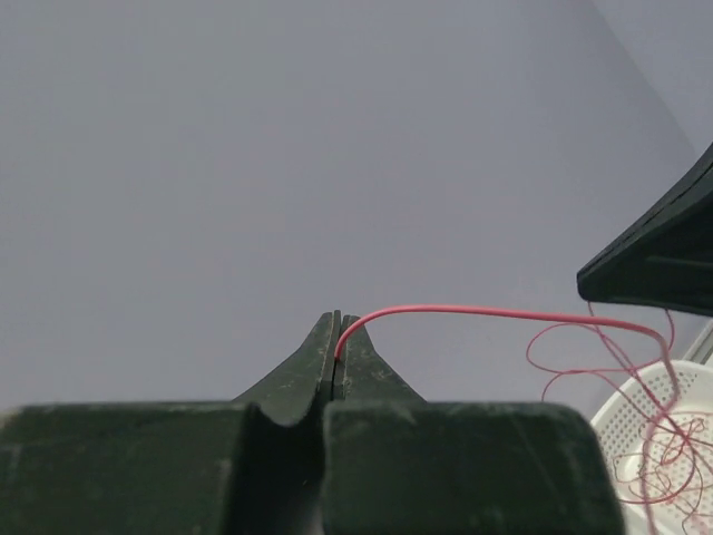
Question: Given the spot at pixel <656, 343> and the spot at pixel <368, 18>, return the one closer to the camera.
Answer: The spot at pixel <368, 18>

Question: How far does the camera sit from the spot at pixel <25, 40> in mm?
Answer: 454 millimeters

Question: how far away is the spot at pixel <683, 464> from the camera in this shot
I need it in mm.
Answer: 653 millimeters

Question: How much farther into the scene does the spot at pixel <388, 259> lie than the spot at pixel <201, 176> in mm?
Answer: 93 millimeters

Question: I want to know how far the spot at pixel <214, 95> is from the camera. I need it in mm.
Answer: 515 millimeters

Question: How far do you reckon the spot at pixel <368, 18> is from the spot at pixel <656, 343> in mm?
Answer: 733 millimeters

